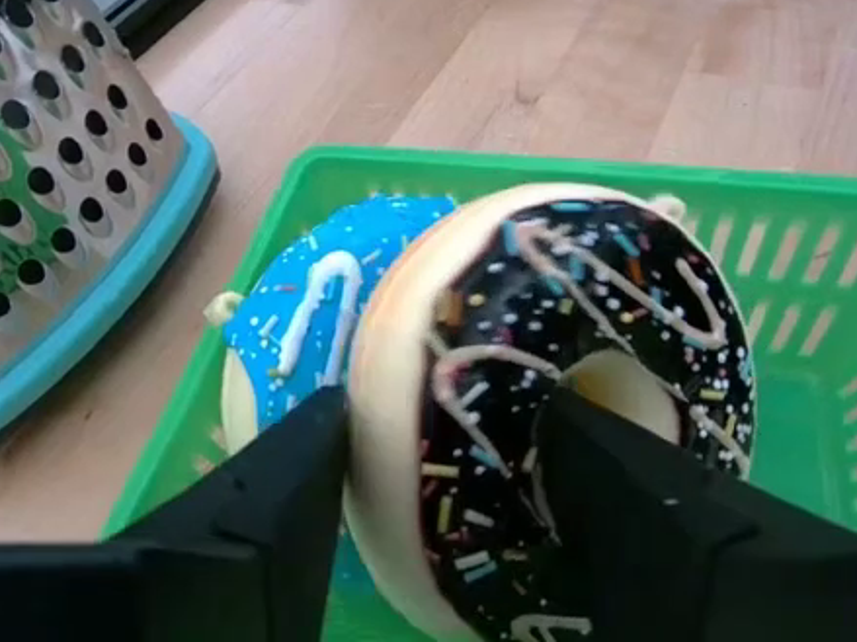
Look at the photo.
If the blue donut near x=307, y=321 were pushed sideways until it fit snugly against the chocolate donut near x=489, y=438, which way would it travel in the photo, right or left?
Right.
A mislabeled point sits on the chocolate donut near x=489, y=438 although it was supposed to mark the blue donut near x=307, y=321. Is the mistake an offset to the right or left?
Right.
